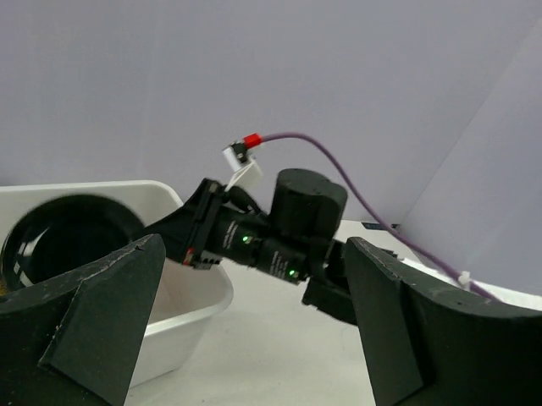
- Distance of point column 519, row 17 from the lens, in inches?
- The depth is 29.2in.
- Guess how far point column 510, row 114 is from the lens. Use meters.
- I'd say 0.802m.
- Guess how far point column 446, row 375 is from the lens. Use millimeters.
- Looks like 67mm.
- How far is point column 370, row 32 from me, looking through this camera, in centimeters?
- 67.2cm, roughly.
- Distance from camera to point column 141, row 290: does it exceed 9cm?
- yes
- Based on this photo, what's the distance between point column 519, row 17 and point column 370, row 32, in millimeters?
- 370mm
